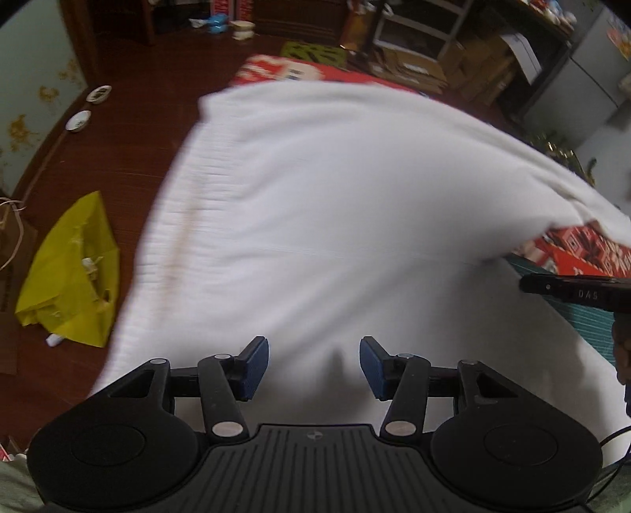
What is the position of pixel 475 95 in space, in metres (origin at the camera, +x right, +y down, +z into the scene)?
(0.928, -1.002, 1.252)

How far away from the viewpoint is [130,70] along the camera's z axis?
3.419ft

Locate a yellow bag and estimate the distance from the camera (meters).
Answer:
[75, 272], 0.496 meters

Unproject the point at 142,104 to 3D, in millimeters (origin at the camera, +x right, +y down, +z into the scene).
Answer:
(-740, -716, 947)

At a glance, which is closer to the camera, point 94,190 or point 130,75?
point 94,190

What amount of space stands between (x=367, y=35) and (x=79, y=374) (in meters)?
1.822

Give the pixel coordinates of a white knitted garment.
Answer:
(315, 205)

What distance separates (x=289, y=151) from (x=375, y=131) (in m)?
0.101

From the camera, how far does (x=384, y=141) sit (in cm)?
28.3

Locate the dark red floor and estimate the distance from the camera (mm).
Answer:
(118, 157), 834 mm

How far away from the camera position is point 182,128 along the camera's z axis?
3.003 feet

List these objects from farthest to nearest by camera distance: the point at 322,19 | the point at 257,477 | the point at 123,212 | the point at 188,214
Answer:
the point at 322,19
the point at 123,212
the point at 188,214
the point at 257,477

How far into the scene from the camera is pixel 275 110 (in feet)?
0.864

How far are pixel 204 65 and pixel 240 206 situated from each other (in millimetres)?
1363

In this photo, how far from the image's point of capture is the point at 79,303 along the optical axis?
1.716 ft

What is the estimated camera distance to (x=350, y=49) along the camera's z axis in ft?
4.122

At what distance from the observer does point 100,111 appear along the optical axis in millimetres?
913

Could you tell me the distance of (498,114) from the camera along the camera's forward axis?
1.319m

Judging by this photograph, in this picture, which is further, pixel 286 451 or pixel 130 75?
pixel 130 75

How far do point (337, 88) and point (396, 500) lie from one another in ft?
1.154

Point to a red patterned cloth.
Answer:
(583, 245)
